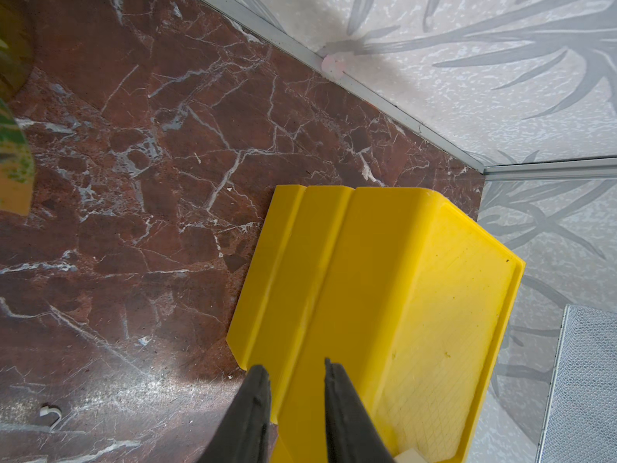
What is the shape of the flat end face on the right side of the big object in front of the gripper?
It is a flat panel with straight, angled edges and a raised rim.
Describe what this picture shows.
A large yellow object with a stepped side sits on a dark reddish-brown marbled surface near a patterned pale wall, with two dark gripper fingers in front of it.
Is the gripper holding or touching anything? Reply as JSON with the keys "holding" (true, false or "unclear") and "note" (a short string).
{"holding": false, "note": "The fingers are open with nothing gripped between them; whether they touch the yellow object is unclear."}
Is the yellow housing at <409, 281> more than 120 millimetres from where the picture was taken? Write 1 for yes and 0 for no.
1
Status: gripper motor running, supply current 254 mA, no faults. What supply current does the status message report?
The reported supply current is 254 mA.
